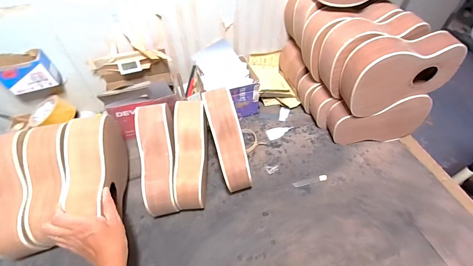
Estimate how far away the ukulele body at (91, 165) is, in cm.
57.9
